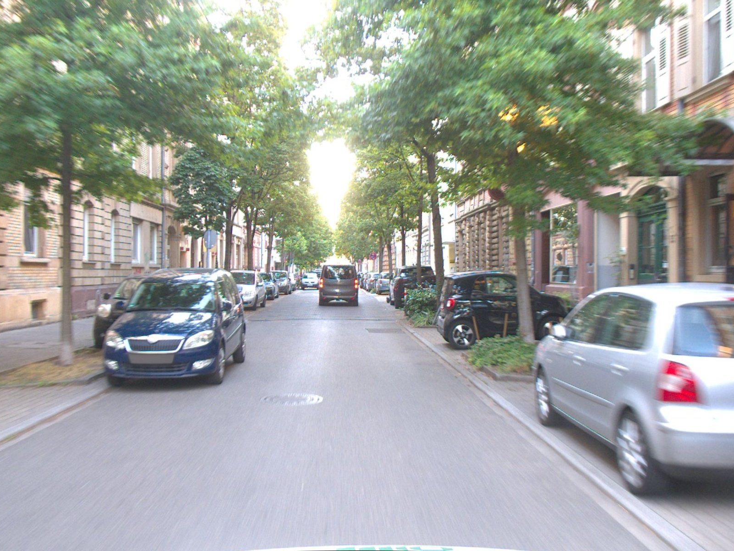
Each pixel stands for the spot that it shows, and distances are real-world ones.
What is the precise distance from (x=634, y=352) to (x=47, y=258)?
18.1 metres

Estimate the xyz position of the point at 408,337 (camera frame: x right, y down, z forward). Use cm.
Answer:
(105, 149, 1863)

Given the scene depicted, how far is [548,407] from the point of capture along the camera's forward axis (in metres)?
7.84

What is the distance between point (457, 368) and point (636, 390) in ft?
24.1

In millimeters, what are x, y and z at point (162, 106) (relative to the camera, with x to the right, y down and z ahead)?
(-3104, -2442, 11192)

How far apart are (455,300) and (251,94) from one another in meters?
5.62

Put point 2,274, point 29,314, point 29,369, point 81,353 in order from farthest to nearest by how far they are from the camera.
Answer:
point 29,314, point 2,274, point 81,353, point 29,369

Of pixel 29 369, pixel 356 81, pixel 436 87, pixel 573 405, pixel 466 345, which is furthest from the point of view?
pixel 466 345

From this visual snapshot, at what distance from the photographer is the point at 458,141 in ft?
37.2

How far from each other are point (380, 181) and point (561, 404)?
3129 cm

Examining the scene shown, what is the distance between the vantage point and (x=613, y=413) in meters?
6.06

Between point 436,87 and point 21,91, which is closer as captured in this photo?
point 21,91

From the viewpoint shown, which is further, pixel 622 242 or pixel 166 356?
pixel 622 242

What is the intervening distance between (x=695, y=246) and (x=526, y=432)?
849cm

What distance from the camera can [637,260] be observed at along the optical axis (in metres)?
16.9

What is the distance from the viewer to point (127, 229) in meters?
28.3

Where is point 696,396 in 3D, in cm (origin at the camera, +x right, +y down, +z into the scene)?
(220, 77, 499)

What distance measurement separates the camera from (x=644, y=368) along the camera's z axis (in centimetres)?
531

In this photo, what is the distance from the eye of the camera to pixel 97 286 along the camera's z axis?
79.5 ft

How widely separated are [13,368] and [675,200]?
1258 centimetres

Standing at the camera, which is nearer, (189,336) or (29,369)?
(189,336)

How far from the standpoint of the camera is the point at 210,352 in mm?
10240

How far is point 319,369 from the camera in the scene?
40.6 ft
